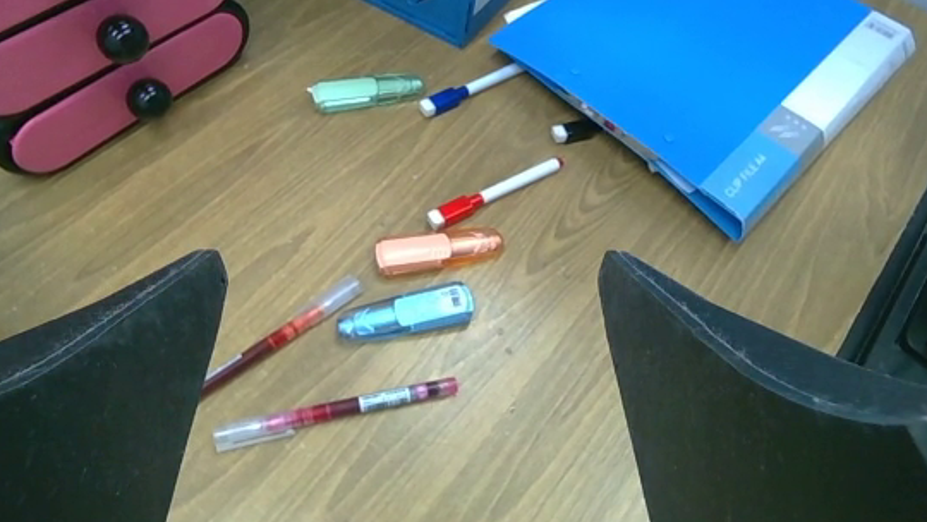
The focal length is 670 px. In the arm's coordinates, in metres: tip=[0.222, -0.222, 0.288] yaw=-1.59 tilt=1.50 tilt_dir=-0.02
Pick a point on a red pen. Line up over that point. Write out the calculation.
Red pen: at (280, 424)
Spot straight below the gripper: (392, 506)
Error right in the image ≈ -0.065 m
Error up in the image ≈ 0.040 m
Image right, in the arm's axes = (cos(yaw), sin(yaw)) = (cos(-1.59), sin(-1.59)) = (-0.019, -1.000)
Image up, in the arm's axes = (-sin(yaw), cos(yaw)) = (1.000, -0.019)
Move = error right * image right + error up * image up = -0.065 * (-0.019, -1.000) + 0.040 * (1.000, -0.019) = (0.041, 0.064) m
New position = tip + move = (0.222, -0.222) + (0.041, 0.064) = (0.263, -0.158) m
Length of the move = sqrt(0.041^2 + 0.064^2) = 0.076 m
Lined up before moving (within 0.02 m)? 0.076 >= 0.02, so no
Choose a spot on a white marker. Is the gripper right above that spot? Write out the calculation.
White marker: at (455, 210)
Spot straight below the gripper: (392, 506)
Error right in the image ≈ 0.035 m
Error up in the image ≈ 0.184 m
Image right, in the arm's axes = (cos(yaw), sin(yaw)) = (cos(-1.59), sin(-1.59)) = (-0.019, -1.000)
Image up, in the arm's axes = (-sin(yaw), cos(yaw)) = (1.000, -0.019)
Move = error right * image right + error up * image up = 0.035 * (-0.019, -1.000) + 0.184 * (1.000, -0.019) = (0.183, -0.038) m
New position = tip + move = (0.222, -0.222) + (0.183, -0.038) = (0.405, -0.260) m
Length of the move = sqrt(0.183^2 + (-0.038)^2) = 0.187 m
Lined up (within 0.02 m)? 0.187 >= 0.02, so no
